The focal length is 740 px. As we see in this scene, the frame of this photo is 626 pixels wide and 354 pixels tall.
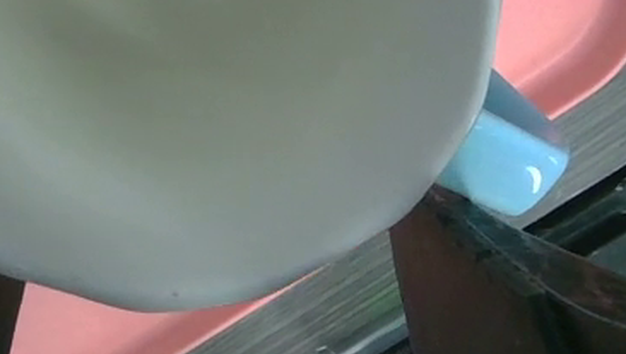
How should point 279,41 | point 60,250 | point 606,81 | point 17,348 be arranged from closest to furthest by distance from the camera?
point 60,250 → point 279,41 → point 606,81 → point 17,348

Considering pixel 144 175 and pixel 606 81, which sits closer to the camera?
pixel 144 175

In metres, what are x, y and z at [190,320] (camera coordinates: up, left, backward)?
(-0.050, 0.044, -0.266)

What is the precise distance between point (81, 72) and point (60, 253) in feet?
0.135

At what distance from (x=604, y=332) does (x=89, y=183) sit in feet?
0.238

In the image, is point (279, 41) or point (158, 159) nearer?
point (158, 159)

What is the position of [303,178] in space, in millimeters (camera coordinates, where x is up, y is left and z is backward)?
(0, 2, -117)

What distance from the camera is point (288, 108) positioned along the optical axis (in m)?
0.126

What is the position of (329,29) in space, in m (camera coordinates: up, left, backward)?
(0.026, -0.003, -0.130)

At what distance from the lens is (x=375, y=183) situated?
113 mm

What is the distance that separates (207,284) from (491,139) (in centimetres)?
5.5

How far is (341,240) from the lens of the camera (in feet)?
0.367

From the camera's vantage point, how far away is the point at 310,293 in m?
0.276

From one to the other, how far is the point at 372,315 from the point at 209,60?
166 mm

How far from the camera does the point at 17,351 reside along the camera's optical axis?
0.259 meters

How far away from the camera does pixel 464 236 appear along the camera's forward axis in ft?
0.357

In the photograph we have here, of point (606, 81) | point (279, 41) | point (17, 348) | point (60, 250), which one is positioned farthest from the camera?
point (17, 348)

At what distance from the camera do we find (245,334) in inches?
11.03

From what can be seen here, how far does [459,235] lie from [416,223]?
0.022m

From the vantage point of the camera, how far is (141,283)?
0.345 ft

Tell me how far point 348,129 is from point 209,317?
0.536 feet

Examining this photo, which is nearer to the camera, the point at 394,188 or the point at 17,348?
the point at 394,188

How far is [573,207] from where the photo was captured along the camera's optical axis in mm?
280
